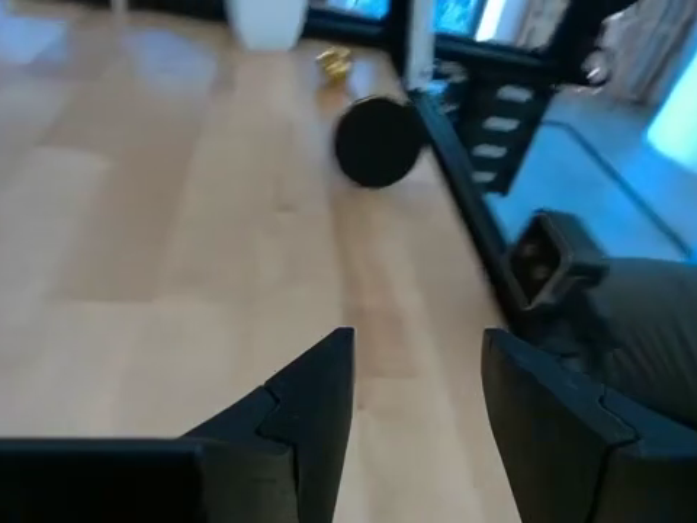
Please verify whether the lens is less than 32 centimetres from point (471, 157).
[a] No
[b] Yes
a
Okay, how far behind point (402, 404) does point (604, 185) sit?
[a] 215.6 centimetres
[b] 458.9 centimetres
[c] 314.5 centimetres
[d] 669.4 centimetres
a
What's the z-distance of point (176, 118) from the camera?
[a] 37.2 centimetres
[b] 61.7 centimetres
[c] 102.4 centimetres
a
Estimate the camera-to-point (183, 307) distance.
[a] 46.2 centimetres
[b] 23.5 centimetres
b
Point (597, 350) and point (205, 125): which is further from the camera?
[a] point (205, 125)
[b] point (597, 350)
a
